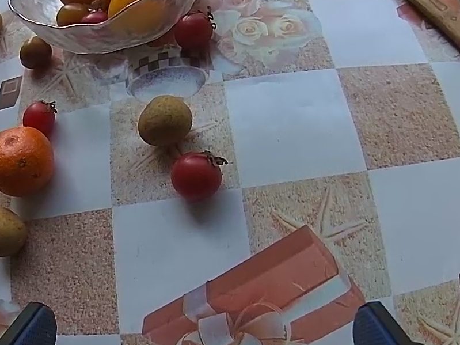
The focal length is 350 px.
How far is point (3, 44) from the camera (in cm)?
22.5
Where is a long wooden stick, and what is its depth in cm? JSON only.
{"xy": [449, 21], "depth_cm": 16.8}
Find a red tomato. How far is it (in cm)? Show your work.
Pixel: (194, 174)
Edges: (185, 198), (208, 151)
Size in pixels = sqrt((208 - 185)^2 + (198 - 151)^2) = 52 px
Real size ≈ 2.4 cm
Depth = focal length * real size / size in pixels = 350 * 2.4 / 52 = 16.2 cm
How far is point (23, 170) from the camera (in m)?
0.160
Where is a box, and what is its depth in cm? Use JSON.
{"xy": [235, 333], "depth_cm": 15.3}
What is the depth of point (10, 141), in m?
0.161
